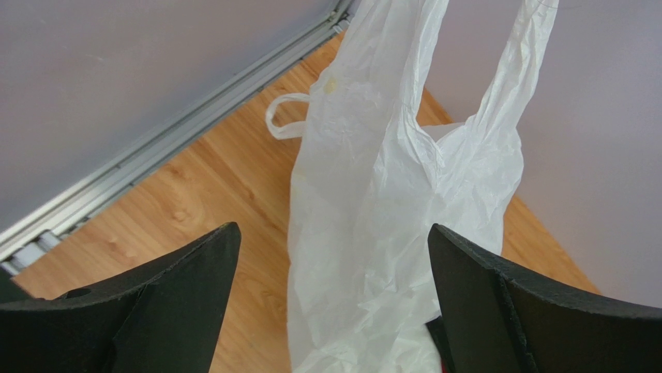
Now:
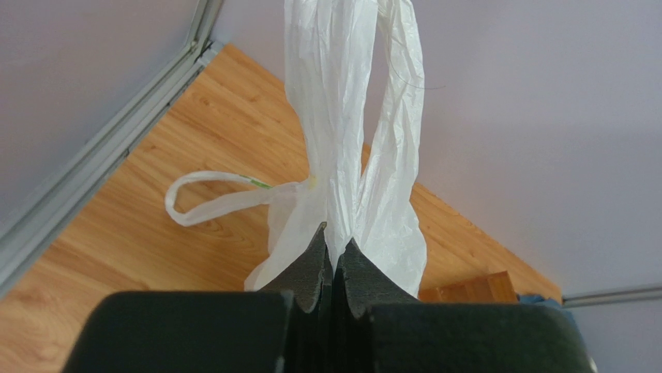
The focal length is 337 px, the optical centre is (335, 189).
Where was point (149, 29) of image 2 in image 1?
out of view
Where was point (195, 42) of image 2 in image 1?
[334, 13]
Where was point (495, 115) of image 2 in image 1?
[618, 129]
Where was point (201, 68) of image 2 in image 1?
[334, 34]
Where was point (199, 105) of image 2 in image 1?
[326, 64]
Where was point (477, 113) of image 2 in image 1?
[597, 123]
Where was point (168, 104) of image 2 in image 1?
[301, 58]
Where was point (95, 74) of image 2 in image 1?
[259, 15]
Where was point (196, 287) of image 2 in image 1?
[287, 208]
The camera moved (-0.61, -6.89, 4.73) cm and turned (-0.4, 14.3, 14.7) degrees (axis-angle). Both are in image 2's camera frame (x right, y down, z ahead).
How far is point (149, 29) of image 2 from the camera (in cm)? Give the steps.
In image 1: out of view, so can't triangulate
Depth by eye ≈ 44.0 cm
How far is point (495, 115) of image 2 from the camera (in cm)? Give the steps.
In image 1: (618, 129)
Lens distortion: small
With the camera's turn undone = (618, 129) rotated by (0.4, -14.3, -14.7) degrees = (479, 85)
Disparity in y = 85 − 115 = -30 px
Pixels from centre = 85 − 189 = -104 px
Depth = (focal length × move down − pixels from centre × move ahead) / disparity = (337 × (-6.89) − (-104) × 4.73) / (-30) = (-2321.93 − (-491.92)) / (-30) = -1830.01 / (-30) = 61.0 cm
